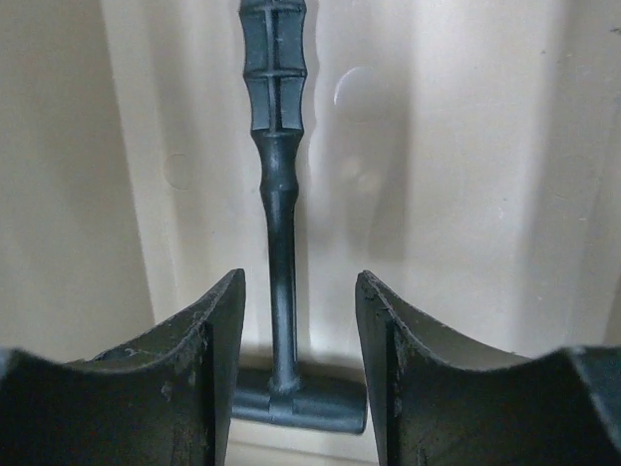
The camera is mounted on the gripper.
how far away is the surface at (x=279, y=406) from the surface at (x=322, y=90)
13.3 centimeters
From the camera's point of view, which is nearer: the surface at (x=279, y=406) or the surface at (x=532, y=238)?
the surface at (x=532, y=238)
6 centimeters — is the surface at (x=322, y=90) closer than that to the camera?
no
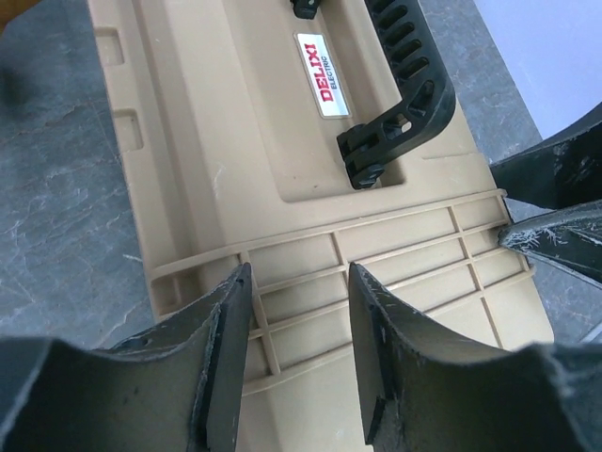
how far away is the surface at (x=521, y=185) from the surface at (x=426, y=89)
13.6 centimeters
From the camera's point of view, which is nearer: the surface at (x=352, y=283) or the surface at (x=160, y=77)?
the surface at (x=352, y=283)
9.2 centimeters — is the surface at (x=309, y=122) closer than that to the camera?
no
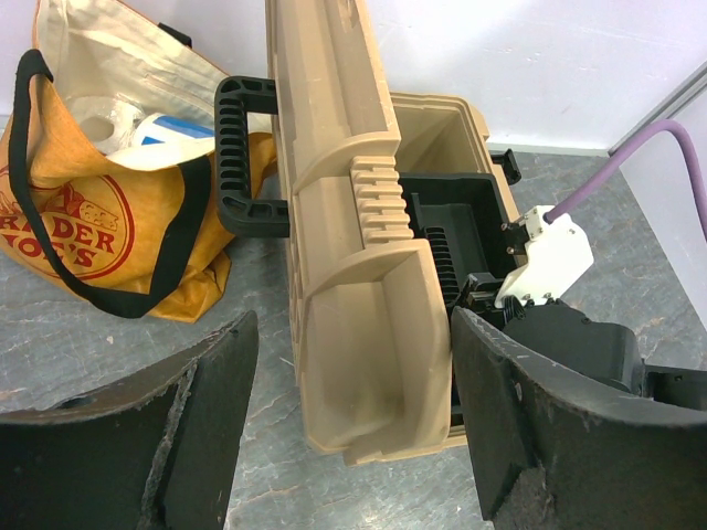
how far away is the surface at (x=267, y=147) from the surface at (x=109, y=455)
43.6 centimeters
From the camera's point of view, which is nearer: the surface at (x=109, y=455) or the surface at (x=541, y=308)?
the surface at (x=109, y=455)
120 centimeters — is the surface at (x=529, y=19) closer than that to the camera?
yes
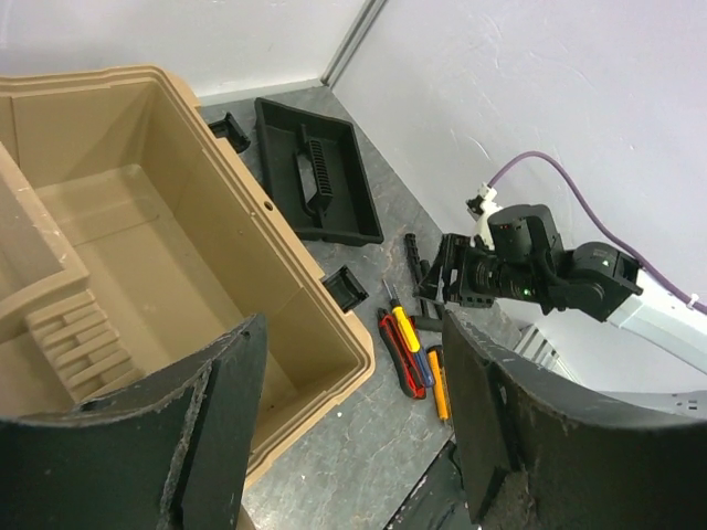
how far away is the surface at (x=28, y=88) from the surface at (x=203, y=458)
49.5 centimeters
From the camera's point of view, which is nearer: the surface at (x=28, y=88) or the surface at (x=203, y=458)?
the surface at (x=203, y=458)
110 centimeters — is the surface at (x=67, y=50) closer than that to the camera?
yes
